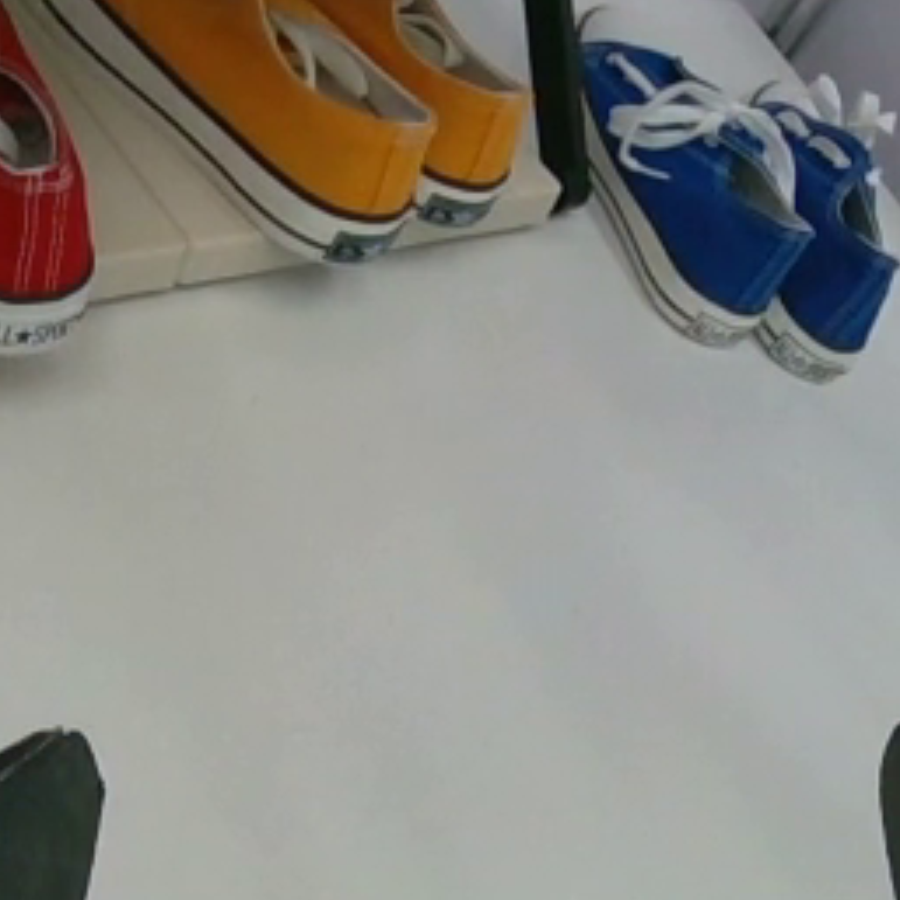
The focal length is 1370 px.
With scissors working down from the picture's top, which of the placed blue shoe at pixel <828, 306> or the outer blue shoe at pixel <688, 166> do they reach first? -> the outer blue shoe
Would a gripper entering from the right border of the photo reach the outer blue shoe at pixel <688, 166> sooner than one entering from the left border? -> yes
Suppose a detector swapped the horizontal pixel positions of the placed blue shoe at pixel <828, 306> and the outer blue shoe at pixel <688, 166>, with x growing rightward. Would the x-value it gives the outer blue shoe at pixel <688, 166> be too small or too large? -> too large
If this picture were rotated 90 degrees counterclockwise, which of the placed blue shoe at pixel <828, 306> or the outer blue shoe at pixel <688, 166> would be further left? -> the outer blue shoe
